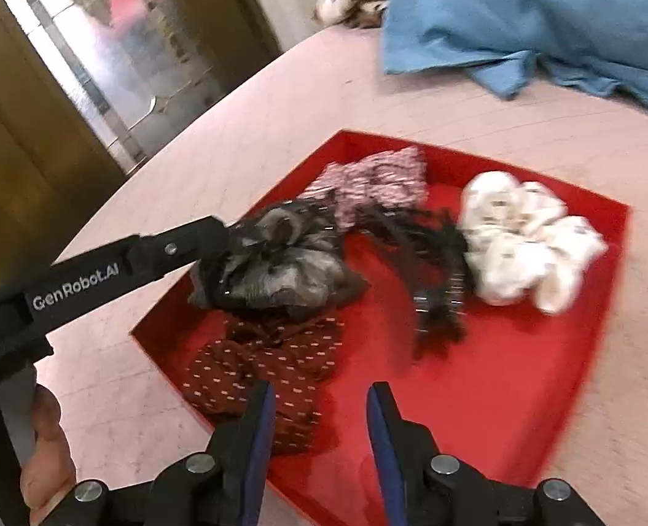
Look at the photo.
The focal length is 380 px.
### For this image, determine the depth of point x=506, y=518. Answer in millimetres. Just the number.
60

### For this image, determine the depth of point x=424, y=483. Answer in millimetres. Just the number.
71

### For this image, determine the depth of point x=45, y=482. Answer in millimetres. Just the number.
97

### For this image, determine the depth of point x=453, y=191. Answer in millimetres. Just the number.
264

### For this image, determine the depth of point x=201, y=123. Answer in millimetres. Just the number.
560

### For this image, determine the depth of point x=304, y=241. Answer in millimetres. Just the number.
213

